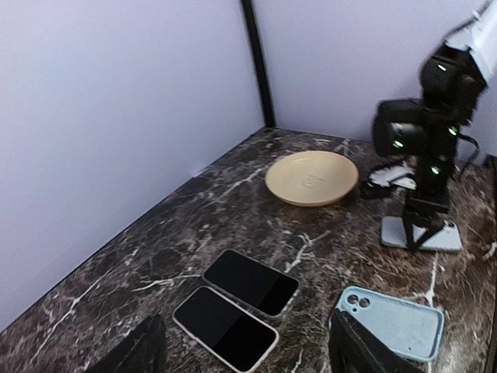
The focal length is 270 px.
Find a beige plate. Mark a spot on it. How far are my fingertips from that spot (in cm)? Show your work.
Where the fingertips would meet: pixel (248, 329), depth ≈ 9.2 cm
Beige plate: pixel (316, 178), depth ≈ 57.7 cm
Ahead = object depth − fingertip depth = 57.7 − 9.2 = 48.5 cm
Right of the fingertips ≈ 16.2 cm
Down from the fingertips ≈ -7.5 cm
Straight-line distance = √(ahead² + right² + down²) = √(48.5² + 16.2² + (-7.5)²) = 51.7 cm
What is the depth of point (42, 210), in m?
0.437
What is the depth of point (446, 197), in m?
0.300
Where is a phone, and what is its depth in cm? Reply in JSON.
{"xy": [231, 334], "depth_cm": 31.7}
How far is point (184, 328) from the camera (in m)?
0.337
